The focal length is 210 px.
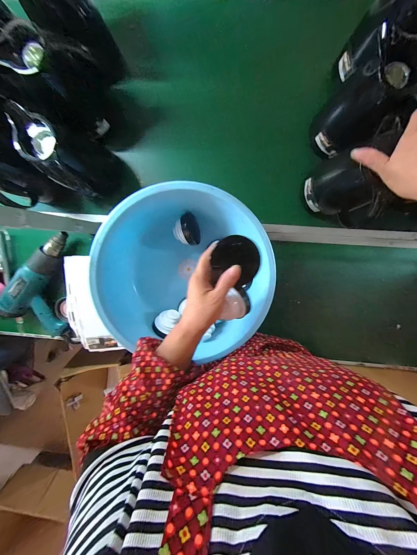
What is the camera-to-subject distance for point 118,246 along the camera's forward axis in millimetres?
431

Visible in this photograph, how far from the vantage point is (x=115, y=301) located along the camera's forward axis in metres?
0.440

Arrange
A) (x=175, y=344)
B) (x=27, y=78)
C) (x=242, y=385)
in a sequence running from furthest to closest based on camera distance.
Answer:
1. (x=27, y=78)
2. (x=175, y=344)
3. (x=242, y=385)

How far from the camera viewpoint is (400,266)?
0.552 m

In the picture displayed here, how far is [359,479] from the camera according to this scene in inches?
6.52

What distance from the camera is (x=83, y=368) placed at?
107.6 cm

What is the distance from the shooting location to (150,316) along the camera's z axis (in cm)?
51.7

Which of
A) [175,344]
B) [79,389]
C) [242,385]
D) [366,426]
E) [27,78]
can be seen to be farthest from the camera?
[79,389]

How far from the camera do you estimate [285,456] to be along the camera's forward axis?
18.7 cm

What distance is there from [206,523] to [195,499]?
0.051ft

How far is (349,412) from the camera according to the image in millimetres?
213

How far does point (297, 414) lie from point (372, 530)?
0.085 m

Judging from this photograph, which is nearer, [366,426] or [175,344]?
[366,426]

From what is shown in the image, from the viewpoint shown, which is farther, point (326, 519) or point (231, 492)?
point (231, 492)

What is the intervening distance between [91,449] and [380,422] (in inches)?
13.58

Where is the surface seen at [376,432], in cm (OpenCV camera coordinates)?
(15.8, 14.7, 19.5)

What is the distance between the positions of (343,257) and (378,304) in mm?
163

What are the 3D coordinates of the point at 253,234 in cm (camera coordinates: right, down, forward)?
(9.6, -9.1, 44.0)

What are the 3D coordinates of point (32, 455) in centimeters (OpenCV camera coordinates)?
(-147.7, 149.9, 174.1)

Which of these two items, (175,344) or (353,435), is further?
(175,344)

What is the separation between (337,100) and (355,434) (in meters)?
0.581

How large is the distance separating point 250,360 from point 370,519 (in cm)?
17.3

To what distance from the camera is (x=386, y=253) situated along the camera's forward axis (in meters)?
0.553
